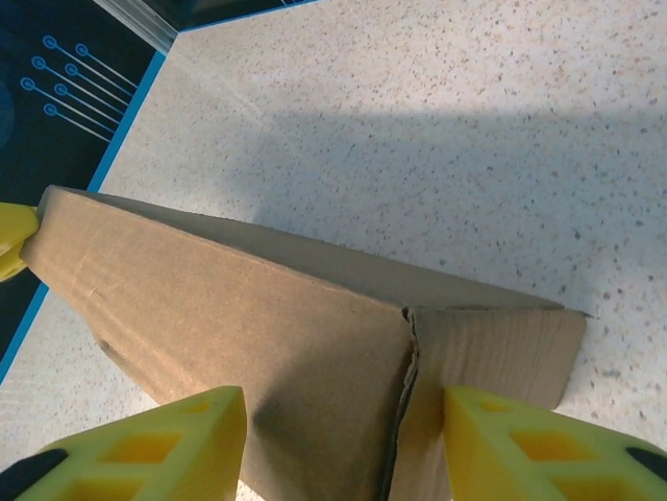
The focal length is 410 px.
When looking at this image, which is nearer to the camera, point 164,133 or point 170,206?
point 170,206

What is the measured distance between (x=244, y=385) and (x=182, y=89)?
0.588 meters

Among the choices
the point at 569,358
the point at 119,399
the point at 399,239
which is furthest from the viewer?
the point at 119,399

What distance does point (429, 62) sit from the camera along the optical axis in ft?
1.088

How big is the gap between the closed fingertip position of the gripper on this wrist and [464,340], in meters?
0.033

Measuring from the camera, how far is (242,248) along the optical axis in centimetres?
12.9

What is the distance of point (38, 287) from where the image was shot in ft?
2.251

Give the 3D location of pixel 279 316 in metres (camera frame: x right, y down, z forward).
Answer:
(-0.015, 0.017, 0.109)

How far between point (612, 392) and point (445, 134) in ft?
0.636

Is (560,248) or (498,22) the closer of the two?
(560,248)

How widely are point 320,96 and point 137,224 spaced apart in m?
0.276

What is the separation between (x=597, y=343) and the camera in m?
0.202

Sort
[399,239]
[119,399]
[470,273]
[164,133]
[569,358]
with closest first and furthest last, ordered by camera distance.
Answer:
[569,358] → [470,273] → [399,239] → [119,399] → [164,133]

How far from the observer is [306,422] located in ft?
0.313

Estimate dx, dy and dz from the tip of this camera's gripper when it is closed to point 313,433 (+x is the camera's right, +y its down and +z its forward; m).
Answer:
(-0.006, 0.007, 0.001)

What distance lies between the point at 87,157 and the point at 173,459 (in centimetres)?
77.9

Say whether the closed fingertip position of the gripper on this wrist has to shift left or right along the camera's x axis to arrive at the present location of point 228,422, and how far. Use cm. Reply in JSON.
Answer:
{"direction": "left", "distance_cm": 2.3}

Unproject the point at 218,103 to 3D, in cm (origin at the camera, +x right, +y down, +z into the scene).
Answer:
(-14.8, -19.1, 51.4)

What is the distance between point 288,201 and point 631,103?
10.18 inches

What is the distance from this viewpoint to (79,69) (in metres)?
0.663

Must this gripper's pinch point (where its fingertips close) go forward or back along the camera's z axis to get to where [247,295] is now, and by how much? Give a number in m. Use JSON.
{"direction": "forward", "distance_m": 0.027}

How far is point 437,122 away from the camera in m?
0.306

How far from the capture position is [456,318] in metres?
0.094

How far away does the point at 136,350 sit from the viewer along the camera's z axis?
6.13 inches

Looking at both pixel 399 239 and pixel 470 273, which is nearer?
pixel 470 273

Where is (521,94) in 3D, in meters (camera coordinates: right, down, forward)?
(0.126, -0.108, 0.273)

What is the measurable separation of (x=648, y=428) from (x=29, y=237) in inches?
13.85
